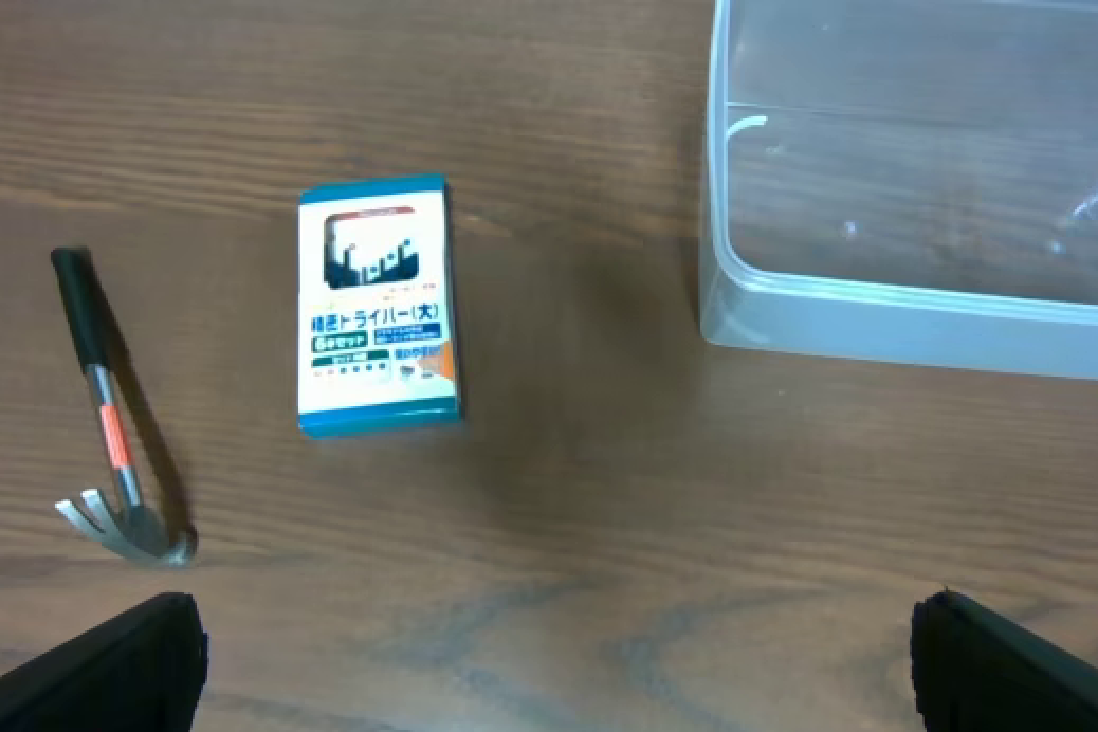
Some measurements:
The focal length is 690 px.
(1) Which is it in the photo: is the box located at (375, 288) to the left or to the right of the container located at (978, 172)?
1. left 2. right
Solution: 1. left
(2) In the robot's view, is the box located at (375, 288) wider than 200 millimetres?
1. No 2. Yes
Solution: 1. No
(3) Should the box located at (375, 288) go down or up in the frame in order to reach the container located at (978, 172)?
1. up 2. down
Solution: 1. up
